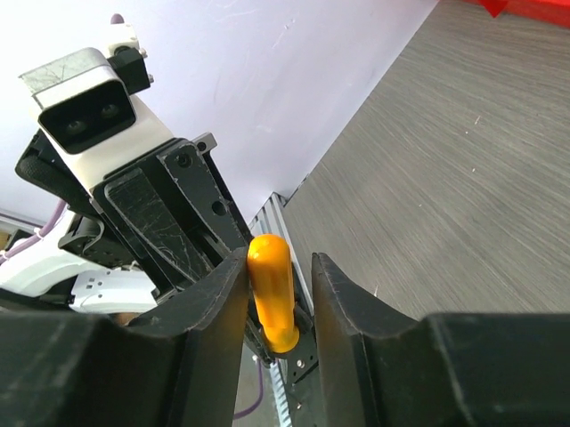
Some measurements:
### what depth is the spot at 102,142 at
approx. 18.4 centimeters

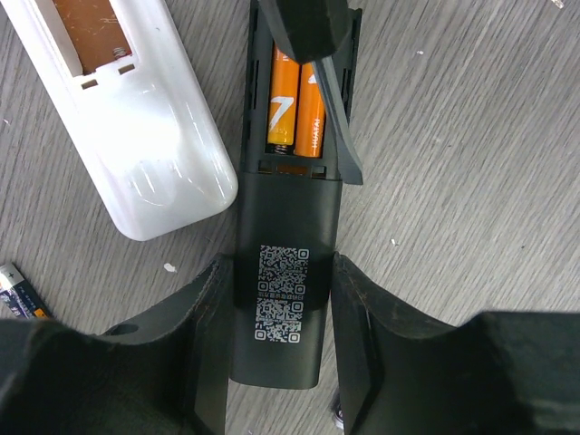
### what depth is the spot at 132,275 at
approx. 15.2 centimeters

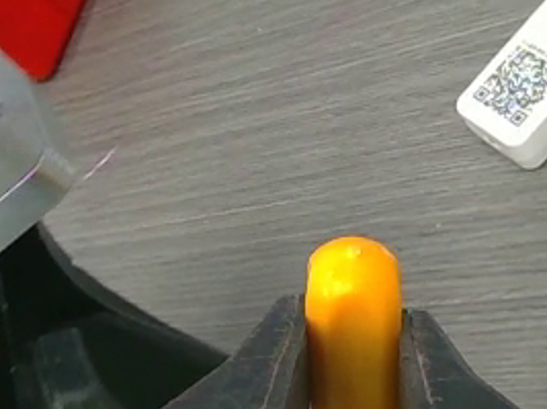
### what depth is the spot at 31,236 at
approx. 23.3 centimeters

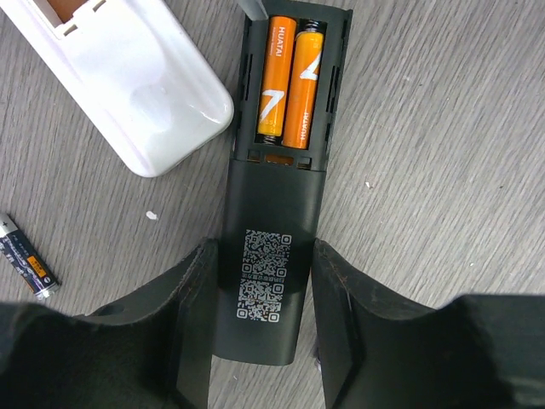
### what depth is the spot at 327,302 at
approx. 10.7 centimeters

